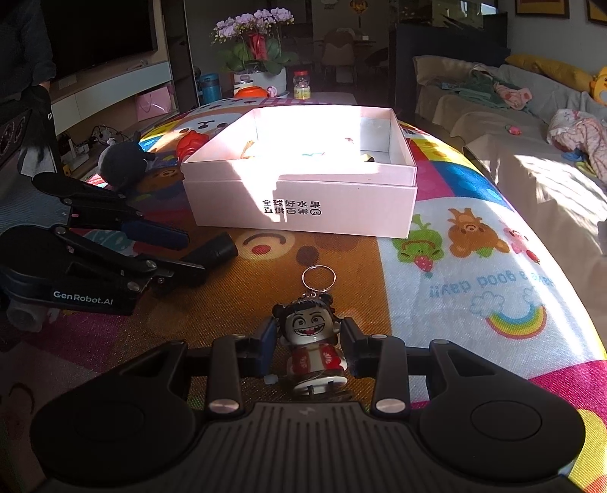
**Does the gap between the lens and the cylinder at pixel (213, 250) exceed 0.28 m? True or false?**
False

**How far is the red dress at pixel (332, 359) from where the picture was taken?**
0.119 m

**Tell me: the surface at (445, 158) or the surface at (473, 153), which is nearer the camera?**
The surface at (445, 158)

**the depth at the surface at (480, 293)?**
0.177 m

**Estimate the distance between the camera and the surface at (91, 290).**
0.107 m

**Which is the far one, the surface at (532, 236) or the surface at (300, 342)?**
The surface at (532, 236)

